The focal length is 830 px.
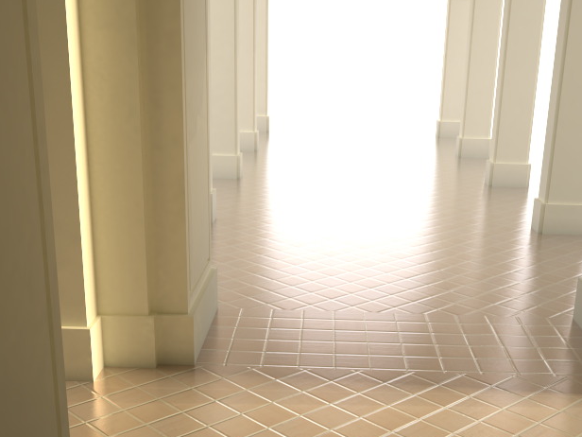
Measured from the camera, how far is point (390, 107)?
3216 centimetres

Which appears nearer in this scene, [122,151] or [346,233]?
[122,151]

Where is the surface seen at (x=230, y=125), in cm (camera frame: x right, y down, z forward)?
(-110, -166, 1539)

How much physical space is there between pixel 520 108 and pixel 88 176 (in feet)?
34.6

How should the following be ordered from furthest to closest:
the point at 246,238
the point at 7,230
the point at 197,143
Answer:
the point at 246,238 → the point at 197,143 → the point at 7,230

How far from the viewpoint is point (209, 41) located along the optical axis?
456 inches

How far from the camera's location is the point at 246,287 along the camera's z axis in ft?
29.1

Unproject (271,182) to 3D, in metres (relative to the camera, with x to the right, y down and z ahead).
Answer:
(-0.35, -0.65, 15.31)

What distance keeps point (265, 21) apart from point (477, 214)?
11450mm

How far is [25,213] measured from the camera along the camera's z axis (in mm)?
3012

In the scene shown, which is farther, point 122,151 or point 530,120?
point 530,120

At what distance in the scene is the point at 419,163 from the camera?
18.0 metres

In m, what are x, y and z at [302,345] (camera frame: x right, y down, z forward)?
(0.10, 1.11, 7.16)

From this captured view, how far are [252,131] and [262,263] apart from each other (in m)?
9.78

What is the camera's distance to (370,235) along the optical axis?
1134 cm

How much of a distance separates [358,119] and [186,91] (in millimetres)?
21016

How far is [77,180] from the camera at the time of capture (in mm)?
6054

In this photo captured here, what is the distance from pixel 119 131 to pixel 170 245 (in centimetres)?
95

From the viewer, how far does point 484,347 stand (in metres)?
7.19

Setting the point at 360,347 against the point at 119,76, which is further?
the point at 360,347

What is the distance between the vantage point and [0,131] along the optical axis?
2.80 meters

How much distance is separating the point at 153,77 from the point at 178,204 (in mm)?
954

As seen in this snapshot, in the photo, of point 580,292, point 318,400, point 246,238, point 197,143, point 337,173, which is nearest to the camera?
point 318,400
